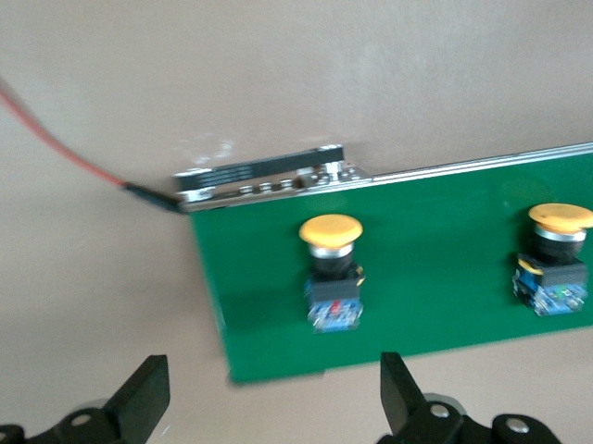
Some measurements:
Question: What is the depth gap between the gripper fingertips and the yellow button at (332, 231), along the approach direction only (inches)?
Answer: around 3.3 inches

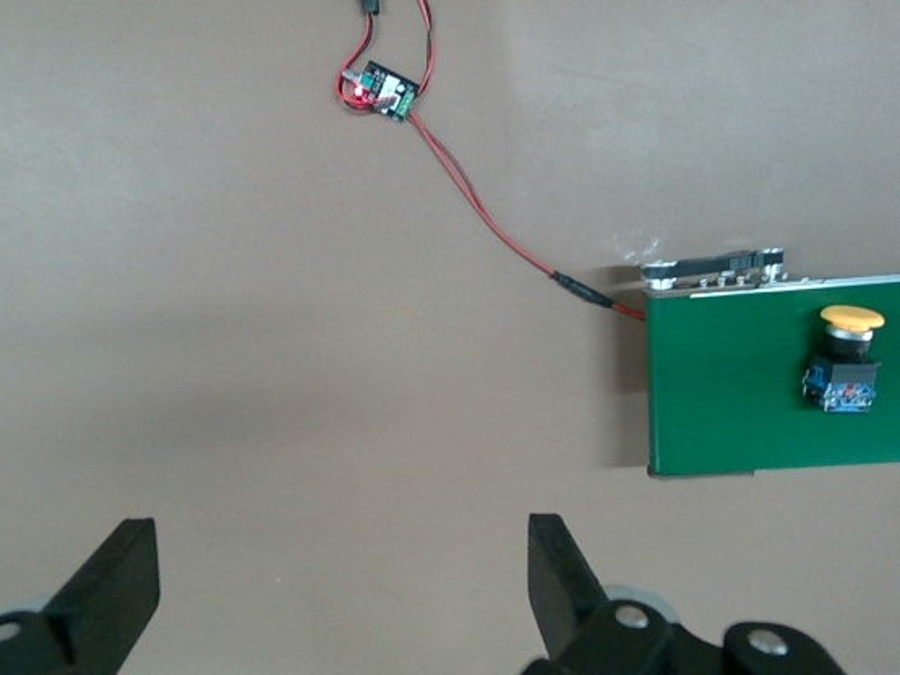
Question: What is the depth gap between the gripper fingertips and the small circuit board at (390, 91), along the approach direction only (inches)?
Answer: around 15.5 inches

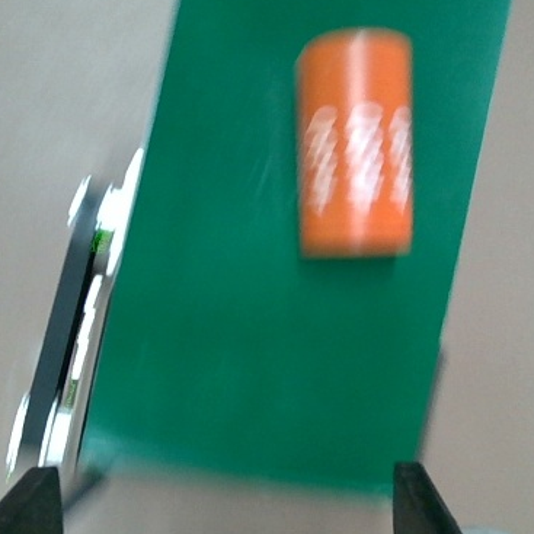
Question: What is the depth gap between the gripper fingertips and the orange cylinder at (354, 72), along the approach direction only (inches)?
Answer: around 2.9 inches

